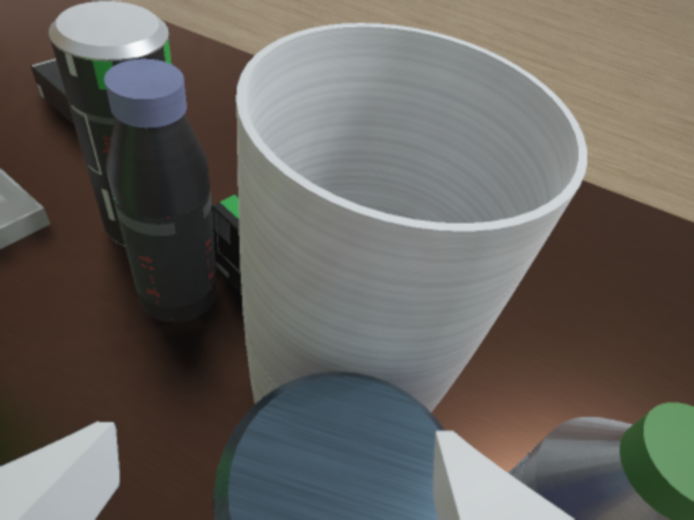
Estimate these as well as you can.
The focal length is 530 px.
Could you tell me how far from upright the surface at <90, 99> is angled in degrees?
0

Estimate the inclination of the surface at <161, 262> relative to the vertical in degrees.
0

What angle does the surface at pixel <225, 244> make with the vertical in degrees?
0

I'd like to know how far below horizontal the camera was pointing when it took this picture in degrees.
48

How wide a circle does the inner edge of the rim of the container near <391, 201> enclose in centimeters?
10.1

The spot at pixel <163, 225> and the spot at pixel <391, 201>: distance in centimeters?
10.7

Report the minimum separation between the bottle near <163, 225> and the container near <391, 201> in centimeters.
3.7

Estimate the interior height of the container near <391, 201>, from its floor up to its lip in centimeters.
17.1

